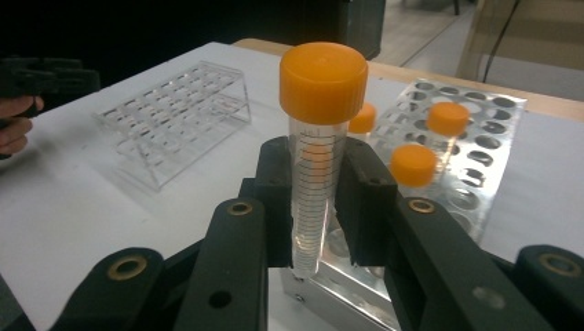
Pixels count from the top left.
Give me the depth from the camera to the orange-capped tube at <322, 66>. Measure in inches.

roughly 2.5 in

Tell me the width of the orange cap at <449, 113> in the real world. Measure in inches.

roughly 0.8 in

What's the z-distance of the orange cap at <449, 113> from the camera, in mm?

roughly 165 mm

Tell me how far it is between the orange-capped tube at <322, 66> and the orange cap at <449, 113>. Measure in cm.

roughly 12.9 cm

